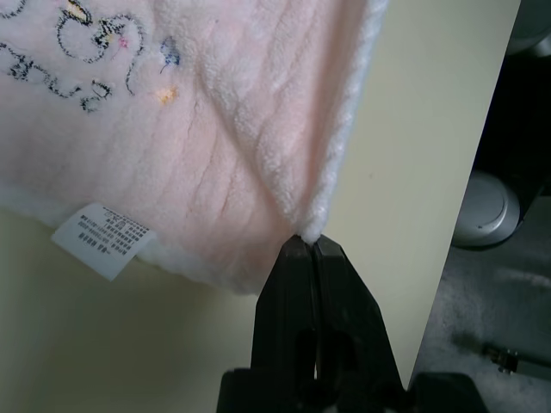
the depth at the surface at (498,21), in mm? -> about 216 millimetres
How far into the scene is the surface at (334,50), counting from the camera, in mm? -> about 186 millimetres
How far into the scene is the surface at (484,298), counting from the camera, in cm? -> about 100 centimetres
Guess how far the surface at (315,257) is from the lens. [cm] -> about 13 centimetres
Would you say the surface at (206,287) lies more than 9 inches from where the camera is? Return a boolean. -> false
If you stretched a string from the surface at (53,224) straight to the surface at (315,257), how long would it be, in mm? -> about 109 millimetres
